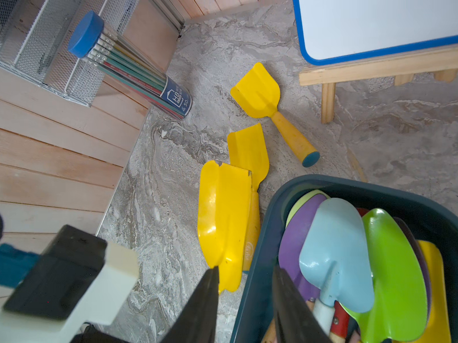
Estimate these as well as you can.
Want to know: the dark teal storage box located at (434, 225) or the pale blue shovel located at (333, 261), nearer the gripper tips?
The pale blue shovel
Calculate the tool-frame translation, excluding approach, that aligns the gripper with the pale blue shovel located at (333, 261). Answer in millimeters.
Right: 83 millimeters / down: 70 millimeters
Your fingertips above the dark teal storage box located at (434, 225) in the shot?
No
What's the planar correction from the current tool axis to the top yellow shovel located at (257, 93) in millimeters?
Right: 15 millimeters / up: 47 millimeters
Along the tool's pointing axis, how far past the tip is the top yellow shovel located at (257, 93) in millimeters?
About 299 millimeters
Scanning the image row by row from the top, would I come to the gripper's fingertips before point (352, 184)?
No
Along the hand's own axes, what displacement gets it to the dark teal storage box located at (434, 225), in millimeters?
Right: 160 millimeters / down: 26 millimeters / forward: 66 millimeters
